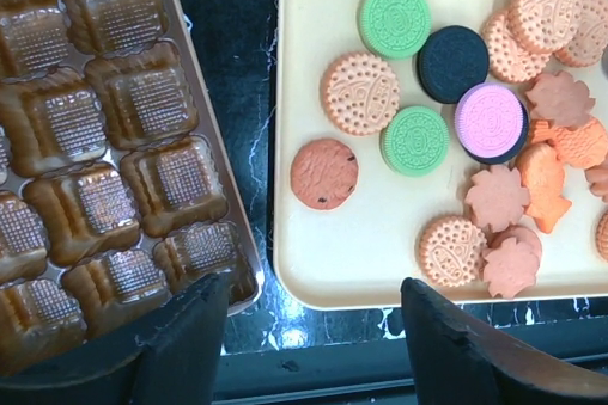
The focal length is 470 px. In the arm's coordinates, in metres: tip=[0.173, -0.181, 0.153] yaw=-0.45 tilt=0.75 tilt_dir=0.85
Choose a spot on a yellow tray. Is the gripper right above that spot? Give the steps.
Yellow tray: at (342, 258)
Going straight down, the gripper lands at: (261, 223)
Offset right in the picture ≈ 0.052 m
Offset up in the picture ≈ -0.024 m
Picture right, in the arm's axes = (cos(yaw), sin(yaw)) = (cos(-0.45), sin(-0.45)) = (0.900, -0.435)
Picture up, in the arm's axes = (-sin(yaw), cos(yaw)) = (0.435, 0.900)
Move = offset right × picture right + offset up × picture up = 0.052 × (0.900, -0.435) + (-0.024) × (0.435, 0.900) = (0.036, -0.044) m
Goal = tip + move = (0.173, -0.181) + (0.036, -0.044) = (0.209, -0.225) m
Length of the move = √(0.036² + (-0.044)²) = 0.057 m
Lined up (within 0.02 m)? 0.057 ≥ 0.02, so no
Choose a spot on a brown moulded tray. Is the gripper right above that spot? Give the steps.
Brown moulded tray: at (85, 172)
Going straight down, the gripper lands at: (261, 223)
Offset right in the picture ≈ -0.095 m
Offset up in the picture ≈ 0.031 m
Picture right, in the arm's axes = (cos(yaw), sin(yaw)) = (cos(-0.45), sin(-0.45)) = (0.900, -0.435)
Picture up, in the arm's axes = (-sin(yaw), cos(yaw)) = (0.435, 0.900)
Move = offset right × picture right + offset up × picture up = -0.095 × (0.900, -0.435) + 0.031 × (0.435, 0.900) = (-0.072, 0.069) m
Goal = tip + move = (0.173, -0.181) + (-0.072, 0.069) = (0.101, -0.112) m
Length of the move = √((-0.072)² + 0.069²) = 0.100 m
Lined up (within 0.02 m)? 0.100 ≥ 0.02, so no
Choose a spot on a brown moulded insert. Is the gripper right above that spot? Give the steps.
Brown moulded insert: at (48, 115)
Going straight down, the gripper lands at: (261, 223)
Offset right in the picture ≈ -0.111 m
Offset up in the picture ≈ 0.061 m
Picture right, in the arm's axes = (cos(yaw), sin(yaw)) = (cos(-0.45), sin(-0.45)) = (0.900, -0.435)
Picture up, in the arm's axes = (-sin(yaw), cos(yaw)) = (0.435, 0.900)
Move = offset right × picture right + offset up × picture up = -0.111 × (0.900, -0.435) + 0.061 × (0.435, 0.900) = (-0.073, 0.103) m
Goal = tip + move = (0.173, -0.181) + (-0.073, 0.103) = (0.100, -0.078) m
Length of the move = √((-0.073)² + 0.103²) = 0.126 m
Lined up (within 0.02 m)? 0.126 ≥ 0.02, so no
